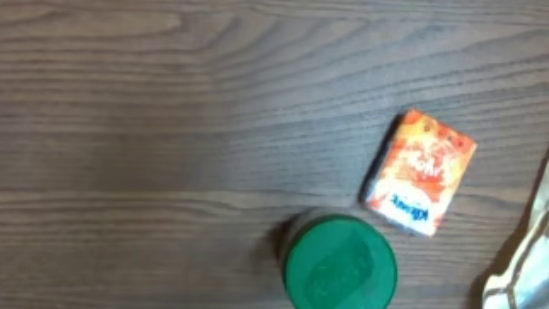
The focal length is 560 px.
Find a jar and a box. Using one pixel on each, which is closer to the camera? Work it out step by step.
Jar: pixel (340, 270), depth ≈ 31.7 cm
Box: pixel (420, 171), depth ≈ 37.6 cm
Comparison: 31.7 < 37.6
Closer: jar
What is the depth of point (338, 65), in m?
0.396
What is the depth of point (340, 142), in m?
0.399
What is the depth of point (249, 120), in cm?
39.0
